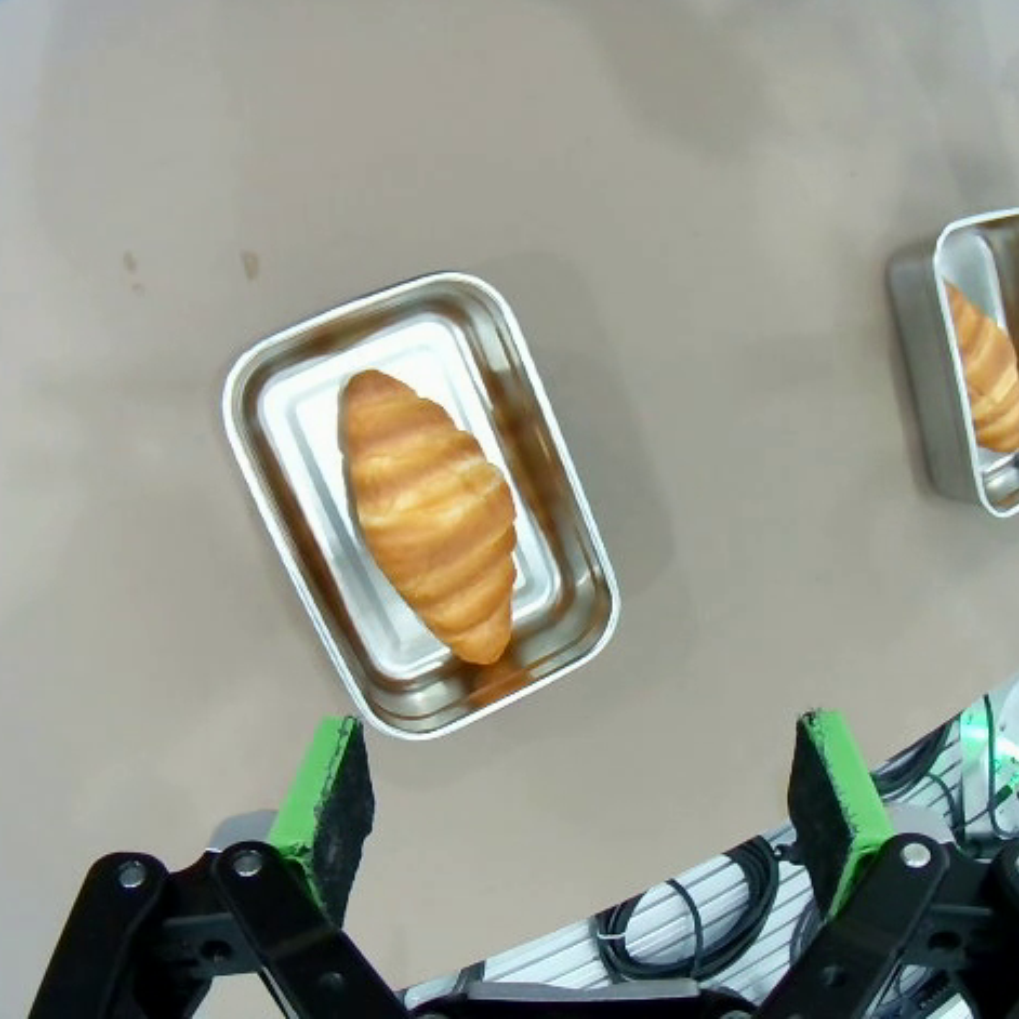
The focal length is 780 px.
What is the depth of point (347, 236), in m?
0.343
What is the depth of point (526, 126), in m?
0.363
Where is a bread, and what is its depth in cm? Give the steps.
Position in the image: (433, 505)
Opposite edges: (342, 394), (511, 613)
Size in pixels = sqrt((511 - 342)**2 + (613 - 394)**2) = 277 px
Physical size ~ 12.7 cm
Depth = focal length * physical size / size in pixels = 780 * 12.7 / 277 = 35.8 cm
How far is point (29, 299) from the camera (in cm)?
29.6
